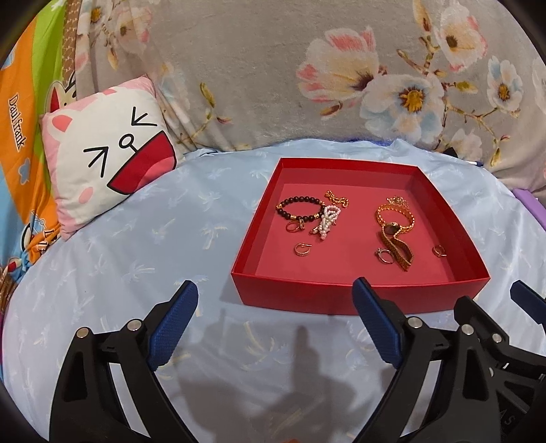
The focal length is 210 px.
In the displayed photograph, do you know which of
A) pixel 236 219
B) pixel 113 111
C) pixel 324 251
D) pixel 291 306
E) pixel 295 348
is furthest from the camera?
pixel 113 111

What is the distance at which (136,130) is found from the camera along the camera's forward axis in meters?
0.37

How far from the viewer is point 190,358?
14.0 cm

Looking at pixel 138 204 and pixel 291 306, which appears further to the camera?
pixel 138 204

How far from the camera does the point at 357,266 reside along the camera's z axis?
21.0 centimetres

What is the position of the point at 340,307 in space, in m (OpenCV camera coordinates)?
(0.055, 0.071, 0.157)

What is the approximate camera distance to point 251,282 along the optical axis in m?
0.16

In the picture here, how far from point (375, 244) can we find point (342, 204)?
87 mm

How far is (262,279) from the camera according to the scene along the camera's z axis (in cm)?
15.1

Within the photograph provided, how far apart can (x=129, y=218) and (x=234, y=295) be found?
0.28 m

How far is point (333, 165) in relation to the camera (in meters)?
0.33

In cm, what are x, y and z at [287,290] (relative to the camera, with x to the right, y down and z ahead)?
(1.1, 5.3, 15.4)

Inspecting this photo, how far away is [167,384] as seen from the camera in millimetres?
117

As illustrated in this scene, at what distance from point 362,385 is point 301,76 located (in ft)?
1.65

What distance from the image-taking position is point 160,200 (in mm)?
361

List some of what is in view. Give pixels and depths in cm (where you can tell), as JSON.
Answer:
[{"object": "pearl bow", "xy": [327, 222], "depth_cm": 25.6}, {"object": "gold watch", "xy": [398, 247], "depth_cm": 22.0}, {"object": "ring", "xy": [294, 227]}, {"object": "cat pillow", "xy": [109, 153], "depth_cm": 32.7}, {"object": "gold chain bracelet", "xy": [396, 216]}, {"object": "blue sheet", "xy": [137, 256], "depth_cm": 24.6}]

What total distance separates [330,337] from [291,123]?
451 mm

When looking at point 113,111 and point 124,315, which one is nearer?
point 124,315
